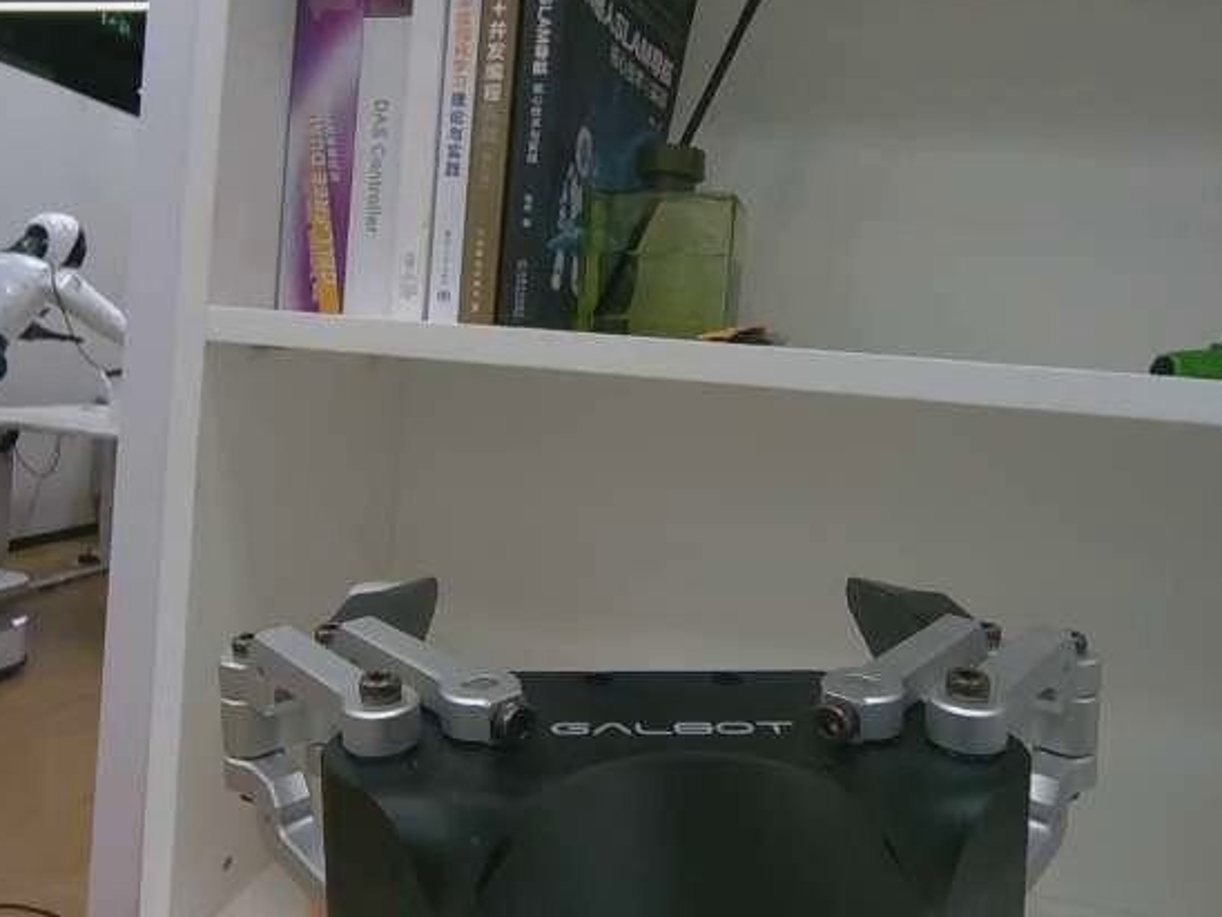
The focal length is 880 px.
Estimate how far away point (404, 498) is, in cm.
66.7
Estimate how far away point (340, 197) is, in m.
0.486
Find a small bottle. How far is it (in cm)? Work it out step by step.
Location: (663, 253)
Endpoints: (586, 234), (741, 247)
Apparent size = sqrt((741 - 586)**2 + (247 - 234)**2) = 156 px
Actual size ~ 9.0 cm
Distance = focal length * actual size / apparent size = 880 * 9.0 / 156 = 50.8 cm
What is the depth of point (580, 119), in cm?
48.5
